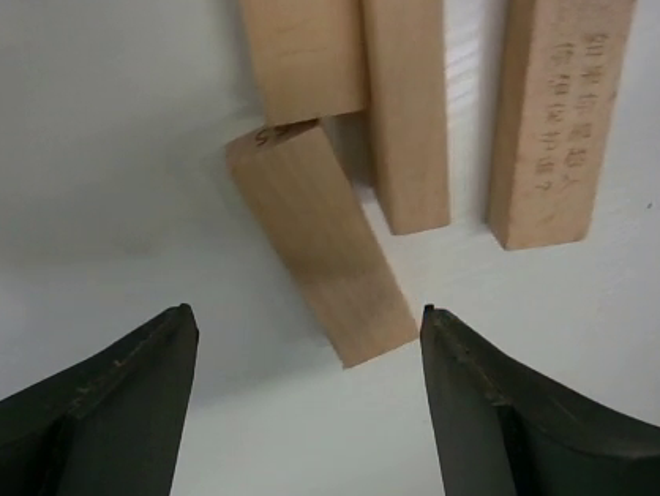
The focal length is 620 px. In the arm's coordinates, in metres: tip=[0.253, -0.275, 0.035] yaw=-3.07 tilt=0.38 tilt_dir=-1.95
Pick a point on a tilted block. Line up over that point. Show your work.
Tilted block: at (318, 244)
Where the gripper would land: (295, 283)
Error right in the image ≈ 0.007 m
Error up in the image ≈ 0.012 m
Image right, in the arm's axes = (cos(yaw), sin(yaw)) = (cos(-3.07), sin(-3.07)) = (-0.997, -0.072)
Image up, in the arm's axes = (-sin(yaw), cos(yaw)) = (0.072, -0.997)
Move = error right × image right + error up × image up = 0.007 × (-0.997, -0.072) + 0.012 × (0.072, -0.997) = (-0.006, -0.012) m
Target = tip + move = (0.253, -0.275) + (-0.006, -0.012) = (0.247, -0.287) m
Length of the move = √((-0.006)² + (-0.012)²) = 0.013 m
Lined up to begin with (within 0.02 m)? 0.013 < 0.02, so yes
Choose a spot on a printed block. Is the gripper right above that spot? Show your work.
Printed block: at (566, 93)
Where the gripper would land: (295, 283)
Error right in the image ≈ 0.067 m
Error up in the image ≈ 0.048 m
Image right, in the arm's axes = (cos(yaw), sin(yaw)) = (cos(-3.07), sin(-3.07)) = (-0.997, -0.072)
Image up, in the arm's axes = (-sin(yaw), cos(yaw)) = (0.072, -0.997)
Move = error right × image right + error up × image up = 0.067 × (-0.997, -0.072) + 0.048 × (0.072, -0.997) = (-0.063, -0.053) m
Target = tip + move = (0.253, -0.275) + (-0.063, -0.053) = (0.190, -0.328) m
Length of the move = √((-0.063)² + (-0.053)²) = 0.082 m
Lined up (within 0.02 m)? 0.082 ≥ 0.02, so no
